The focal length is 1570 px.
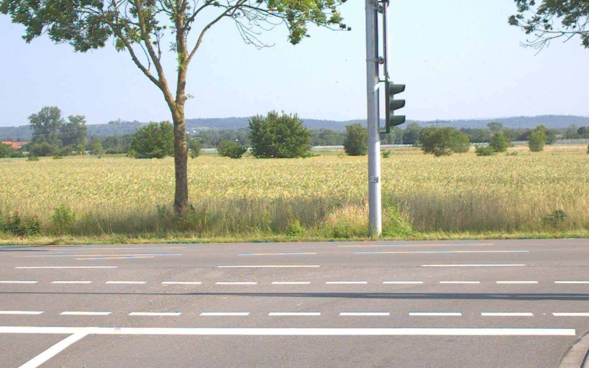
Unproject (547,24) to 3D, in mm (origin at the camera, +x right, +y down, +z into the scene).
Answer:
(7293, -4579, 45288)

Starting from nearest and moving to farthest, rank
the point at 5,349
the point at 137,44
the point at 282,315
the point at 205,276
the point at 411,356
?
the point at 411,356
the point at 5,349
the point at 282,315
the point at 205,276
the point at 137,44

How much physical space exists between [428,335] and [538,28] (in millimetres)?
30086

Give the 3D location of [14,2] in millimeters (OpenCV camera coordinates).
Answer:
(-7712, -4972, 43276)

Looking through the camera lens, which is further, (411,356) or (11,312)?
(11,312)

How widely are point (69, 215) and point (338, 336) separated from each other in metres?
30.8

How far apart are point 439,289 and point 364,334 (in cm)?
470

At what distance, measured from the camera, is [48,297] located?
17.4m

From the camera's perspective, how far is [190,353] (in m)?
12.6

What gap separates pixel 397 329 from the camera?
1404cm

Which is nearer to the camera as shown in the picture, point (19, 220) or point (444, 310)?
point (444, 310)

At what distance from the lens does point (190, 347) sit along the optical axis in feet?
42.4

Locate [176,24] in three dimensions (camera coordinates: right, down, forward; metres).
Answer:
(-3.32, -4.46, 44.47)

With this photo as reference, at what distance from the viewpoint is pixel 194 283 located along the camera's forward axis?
1965cm

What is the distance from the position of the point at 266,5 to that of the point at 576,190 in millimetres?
12047

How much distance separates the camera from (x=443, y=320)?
14.9 metres

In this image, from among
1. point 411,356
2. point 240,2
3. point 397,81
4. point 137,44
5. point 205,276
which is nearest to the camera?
point 411,356

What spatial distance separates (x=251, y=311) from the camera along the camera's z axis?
15.9 m

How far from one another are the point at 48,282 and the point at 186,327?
19.1ft

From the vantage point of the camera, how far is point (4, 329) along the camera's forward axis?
560 inches

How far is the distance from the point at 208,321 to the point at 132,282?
16.2 ft

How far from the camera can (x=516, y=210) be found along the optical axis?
152ft
